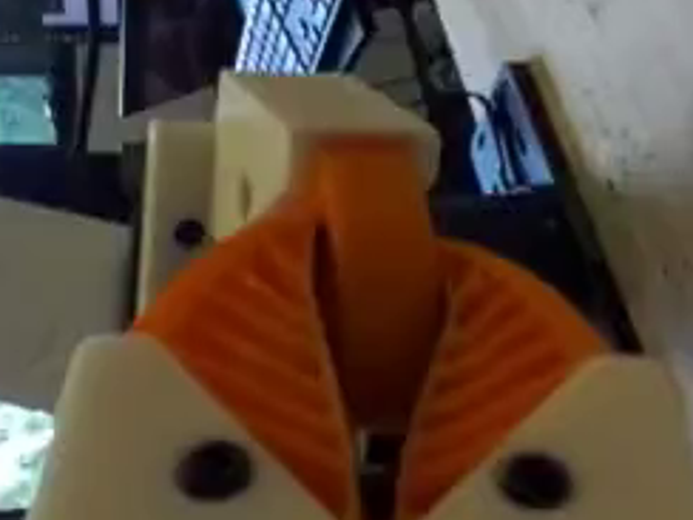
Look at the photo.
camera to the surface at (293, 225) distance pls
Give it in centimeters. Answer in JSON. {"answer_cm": 18.4}
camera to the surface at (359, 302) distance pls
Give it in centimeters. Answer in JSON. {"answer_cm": 17.8}
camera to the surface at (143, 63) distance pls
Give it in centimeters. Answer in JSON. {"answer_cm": 187.5}
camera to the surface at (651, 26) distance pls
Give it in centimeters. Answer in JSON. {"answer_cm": 39.5}
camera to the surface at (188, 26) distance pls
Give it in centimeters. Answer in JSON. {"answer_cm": 183.0}
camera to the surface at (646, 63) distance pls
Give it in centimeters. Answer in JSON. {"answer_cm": 39.9}
